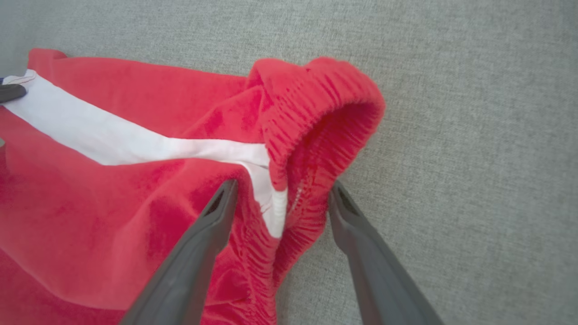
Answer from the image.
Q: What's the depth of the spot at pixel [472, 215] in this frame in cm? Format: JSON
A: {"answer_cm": 10}
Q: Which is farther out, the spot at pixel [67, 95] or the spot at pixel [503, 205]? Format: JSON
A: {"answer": "spot at pixel [67, 95]"}
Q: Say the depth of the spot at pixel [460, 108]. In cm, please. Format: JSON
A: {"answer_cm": 10}
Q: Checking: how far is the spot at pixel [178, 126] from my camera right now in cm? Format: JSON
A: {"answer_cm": 13}
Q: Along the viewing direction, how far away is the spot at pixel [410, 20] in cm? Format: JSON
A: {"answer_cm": 12}
